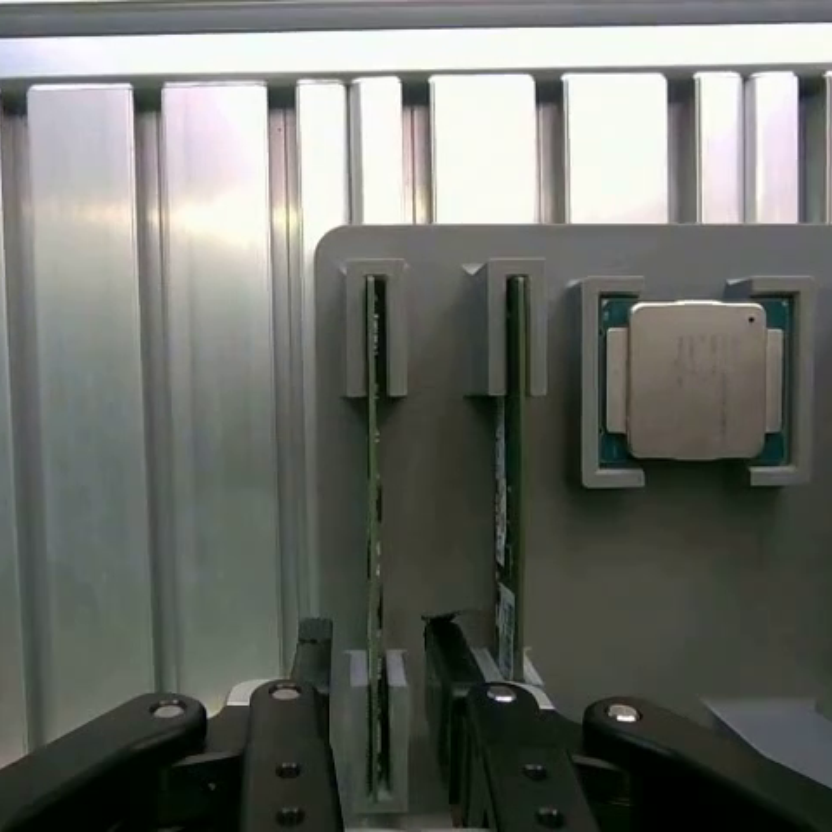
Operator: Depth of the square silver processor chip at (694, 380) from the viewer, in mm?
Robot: 184mm or so.
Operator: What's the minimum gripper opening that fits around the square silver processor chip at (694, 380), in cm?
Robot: Roughly 3.8cm.
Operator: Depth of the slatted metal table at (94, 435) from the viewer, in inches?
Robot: Close to 8.0in.
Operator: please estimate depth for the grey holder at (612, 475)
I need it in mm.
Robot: Somewhere near 187mm.
